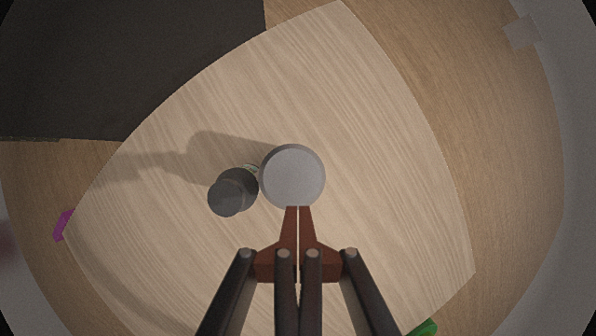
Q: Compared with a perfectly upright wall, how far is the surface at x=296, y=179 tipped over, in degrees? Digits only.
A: 90
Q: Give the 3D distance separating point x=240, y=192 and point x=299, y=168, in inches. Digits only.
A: 1.9
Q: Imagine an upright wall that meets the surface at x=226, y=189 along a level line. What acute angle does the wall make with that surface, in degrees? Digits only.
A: 90
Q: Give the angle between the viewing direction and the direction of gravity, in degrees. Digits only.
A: 6
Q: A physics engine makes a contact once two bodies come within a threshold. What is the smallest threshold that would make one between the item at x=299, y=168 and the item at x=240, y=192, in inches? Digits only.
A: 0.3
